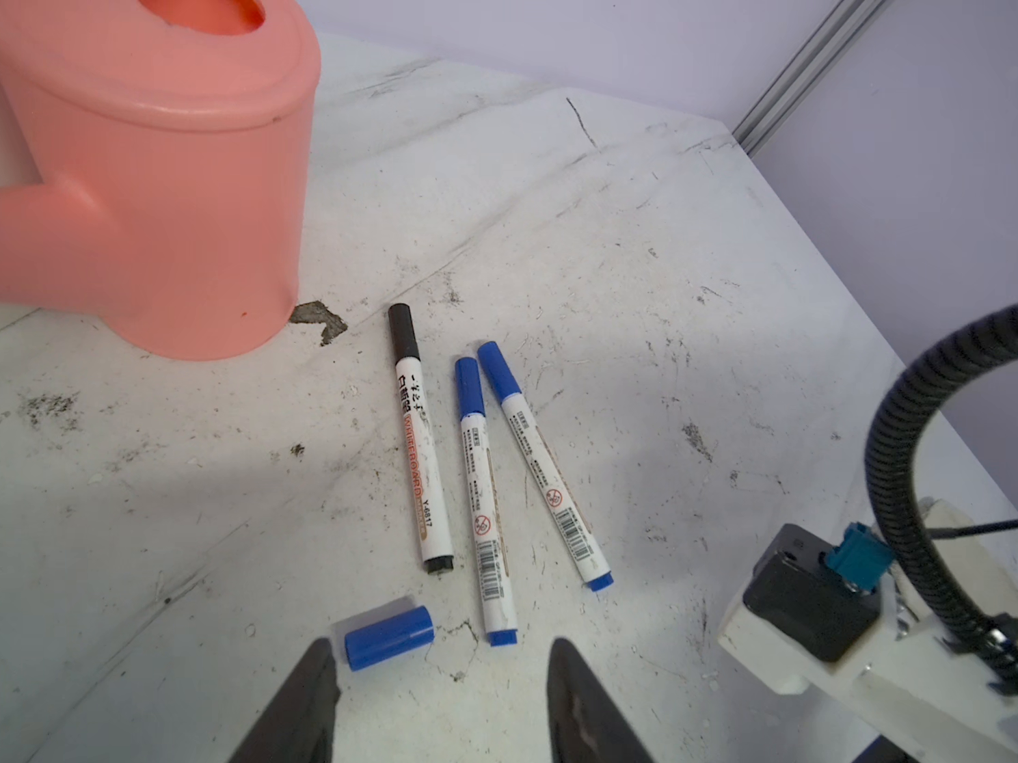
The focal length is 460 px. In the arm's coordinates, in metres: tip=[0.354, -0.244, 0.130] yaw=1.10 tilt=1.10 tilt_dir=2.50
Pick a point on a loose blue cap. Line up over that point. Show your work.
Loose blue cap: at (389, 636)
Going straight down, the gripper lands at: (354, 707)
Error right in the image ≈ 0.009 m
Error up in the image ≈ 0.022 m
Image right, in the arm's axes = (cos(yaw), sin(yaw)) = (cos(1.10), sin(1.10)) = (0.454, 0.891)
Image up, in the arm's axes = (-sin(yaw), cos(yaw)) = (-0.891, 0.454)
Move = error right × image right + error up × image up = 0.009 × (0.454, 0.891) + 0.022 × (-0.891, 0.454) = (-0.016, 0.018) m
Target = tip + move = (0.354, -0.244) + (-0.016, 0.018) = (0.338, -0.226) m
Length of the move = √((-0.016)² + 0.018²) = 0.024 m
Lined up already (within 0.02 m)? 0.024 ≥ 0.02, so no
